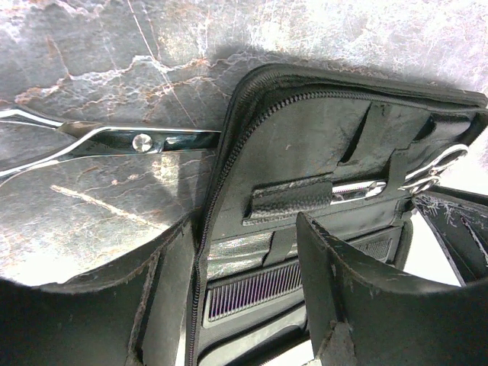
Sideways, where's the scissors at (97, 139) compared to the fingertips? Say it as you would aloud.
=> Five centimetres left
